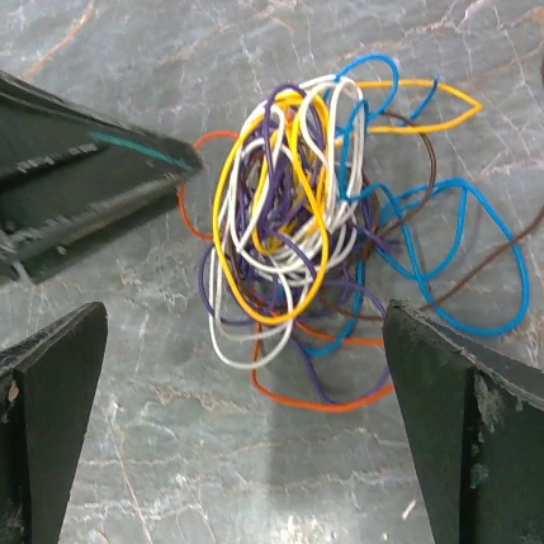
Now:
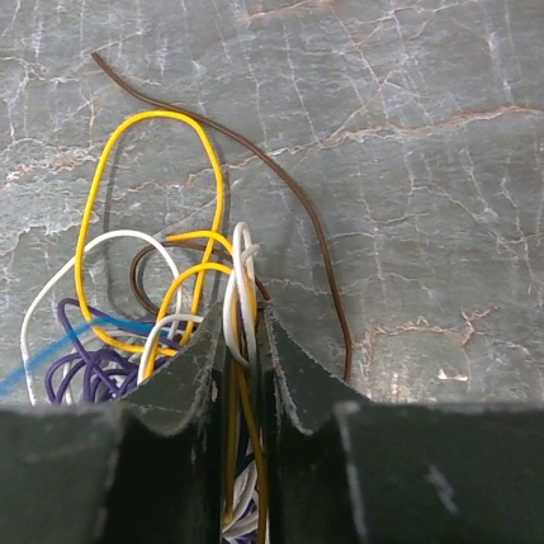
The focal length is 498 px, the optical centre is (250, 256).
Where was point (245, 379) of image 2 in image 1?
moved
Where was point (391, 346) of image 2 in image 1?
out of view
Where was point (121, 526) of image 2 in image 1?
on the gripper
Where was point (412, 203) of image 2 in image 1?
out of view
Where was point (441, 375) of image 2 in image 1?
out of view
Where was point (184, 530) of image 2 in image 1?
on the gripper
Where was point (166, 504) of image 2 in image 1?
on the gripper
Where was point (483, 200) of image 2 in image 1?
out of view
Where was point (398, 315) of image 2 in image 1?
out of view
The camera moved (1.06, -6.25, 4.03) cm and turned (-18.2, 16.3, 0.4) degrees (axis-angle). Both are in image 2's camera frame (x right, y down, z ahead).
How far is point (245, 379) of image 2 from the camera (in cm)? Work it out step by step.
In image 1: it moved, so can't triangulate
Depth by eye ≈ 13.2 cm
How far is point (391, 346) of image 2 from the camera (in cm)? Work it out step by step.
In image 1: out of view, so can't triangulate
Depth by eye ≈ 15.9 cm
